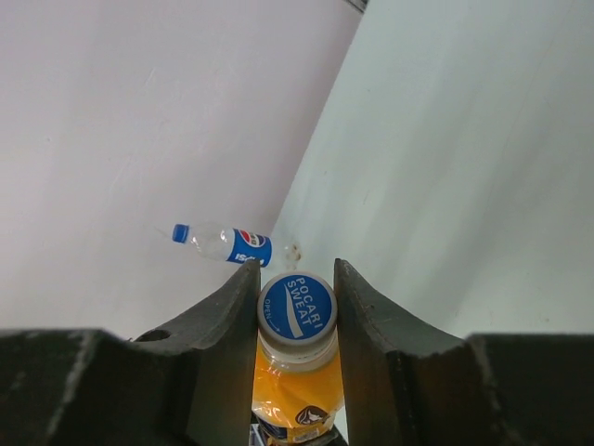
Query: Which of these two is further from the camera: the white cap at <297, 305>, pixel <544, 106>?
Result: Pixel <544, 106>.
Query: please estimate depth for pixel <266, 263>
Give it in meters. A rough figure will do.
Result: 0.66 m.
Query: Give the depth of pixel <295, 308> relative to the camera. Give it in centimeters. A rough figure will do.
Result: 13 cm.
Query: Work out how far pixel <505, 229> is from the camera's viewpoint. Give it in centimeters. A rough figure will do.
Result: 39 cm.
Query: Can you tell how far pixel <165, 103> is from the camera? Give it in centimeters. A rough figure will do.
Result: 69 cm.
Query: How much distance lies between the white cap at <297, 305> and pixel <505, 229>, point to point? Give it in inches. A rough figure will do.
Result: 14 in.
